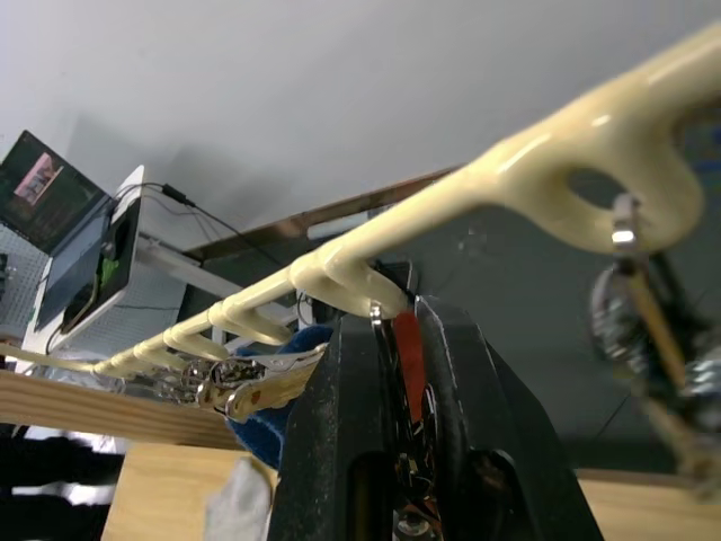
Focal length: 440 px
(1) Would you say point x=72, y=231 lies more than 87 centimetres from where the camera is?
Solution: Yes
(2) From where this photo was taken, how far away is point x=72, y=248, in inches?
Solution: About 47.3 inches
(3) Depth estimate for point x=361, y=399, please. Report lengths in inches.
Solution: About 2.6 inches
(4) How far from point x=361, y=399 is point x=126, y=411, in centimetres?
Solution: About 52.7 centimetres
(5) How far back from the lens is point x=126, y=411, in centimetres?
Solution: About 49.7 centimetres
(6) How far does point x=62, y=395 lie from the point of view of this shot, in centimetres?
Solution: About 45.2 centimetres
